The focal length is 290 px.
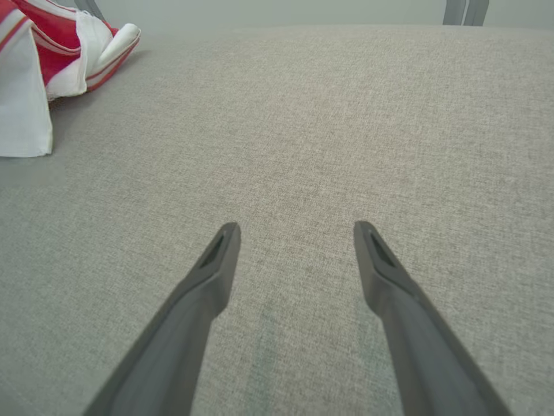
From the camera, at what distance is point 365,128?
20.5cm

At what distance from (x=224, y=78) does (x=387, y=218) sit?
22.9 cm

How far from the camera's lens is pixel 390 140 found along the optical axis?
19.3 cm

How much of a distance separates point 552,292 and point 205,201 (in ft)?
0.64

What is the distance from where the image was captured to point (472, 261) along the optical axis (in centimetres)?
13.6

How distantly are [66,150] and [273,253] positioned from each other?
0.25 m

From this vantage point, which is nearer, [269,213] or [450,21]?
[269,213]

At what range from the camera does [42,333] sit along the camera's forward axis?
0.18 meters

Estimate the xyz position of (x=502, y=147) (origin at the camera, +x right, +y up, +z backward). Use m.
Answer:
(0.141, 0.038, -0.170)

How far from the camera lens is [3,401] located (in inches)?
6.99

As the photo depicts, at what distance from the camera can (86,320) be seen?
0.18 meters

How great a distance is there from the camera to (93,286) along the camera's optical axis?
0.19 m

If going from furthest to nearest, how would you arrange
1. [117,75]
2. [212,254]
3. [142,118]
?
[117,75], [142,118], [212,254]

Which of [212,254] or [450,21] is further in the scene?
[450,21]

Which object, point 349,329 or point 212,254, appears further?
point 349,329

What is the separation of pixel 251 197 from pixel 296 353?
0.10 metres

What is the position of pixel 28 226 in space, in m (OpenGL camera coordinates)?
(-0.206, -0.016, -0.236)

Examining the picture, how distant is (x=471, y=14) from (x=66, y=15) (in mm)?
662

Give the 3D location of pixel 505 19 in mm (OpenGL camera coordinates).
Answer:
(425, 352, -495)

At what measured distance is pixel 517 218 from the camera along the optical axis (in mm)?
143

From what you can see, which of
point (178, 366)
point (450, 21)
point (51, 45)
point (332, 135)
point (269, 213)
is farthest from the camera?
point (450, 21)

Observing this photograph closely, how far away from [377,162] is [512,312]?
0.348 ft

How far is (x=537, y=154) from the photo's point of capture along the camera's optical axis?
16.2 cm
